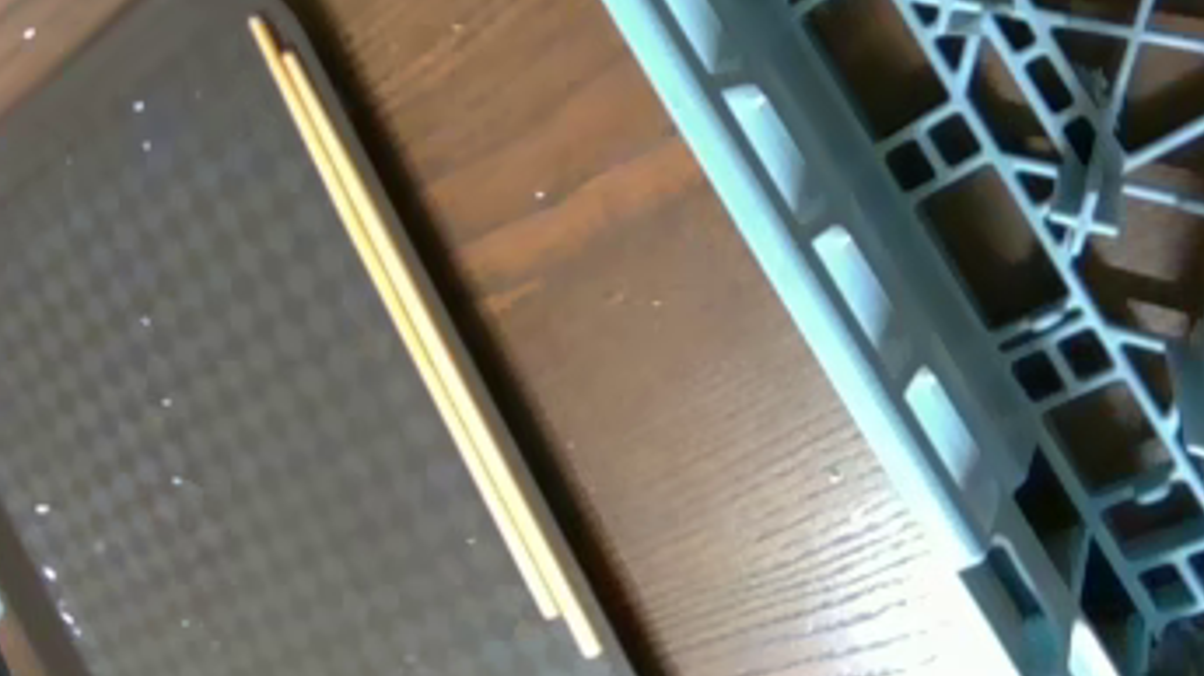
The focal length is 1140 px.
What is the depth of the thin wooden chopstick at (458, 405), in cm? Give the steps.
Actual size ≈ 25.5 cm
Endpoints: (265, 23), (586, 657)
Size in the image = √((586 - 265)² + (657 - 23)²) = 711 px
Depth = focal length · actual size / size in the image = 1140 · 25.5 / 711 = 40.9 cm
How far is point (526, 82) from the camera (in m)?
0.373
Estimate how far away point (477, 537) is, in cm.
42.0
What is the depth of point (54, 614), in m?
0.538
